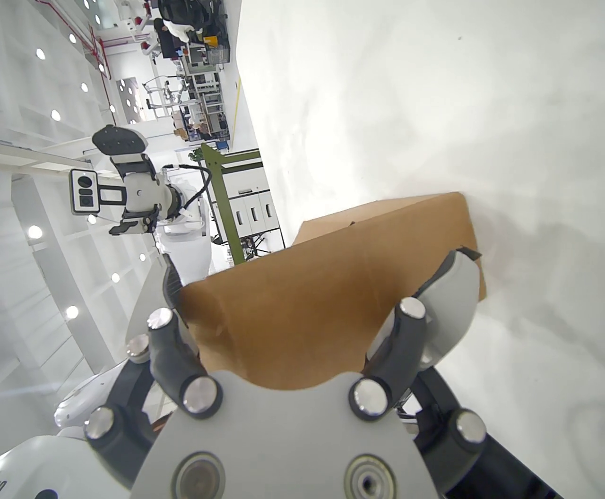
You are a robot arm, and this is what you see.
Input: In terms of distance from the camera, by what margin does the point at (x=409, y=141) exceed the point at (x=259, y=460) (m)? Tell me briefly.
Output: Something like 0.12 m.
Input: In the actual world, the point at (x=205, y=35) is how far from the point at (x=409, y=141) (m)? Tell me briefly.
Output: I get 4.15 m.
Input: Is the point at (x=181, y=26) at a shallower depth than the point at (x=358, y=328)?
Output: no
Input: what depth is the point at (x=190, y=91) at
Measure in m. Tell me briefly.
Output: Approximately 4.44 m.
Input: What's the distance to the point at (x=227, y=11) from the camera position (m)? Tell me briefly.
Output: Depth: 2.77 m.
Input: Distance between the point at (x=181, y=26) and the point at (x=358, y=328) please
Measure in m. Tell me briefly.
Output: The distance is about 4.05 m.
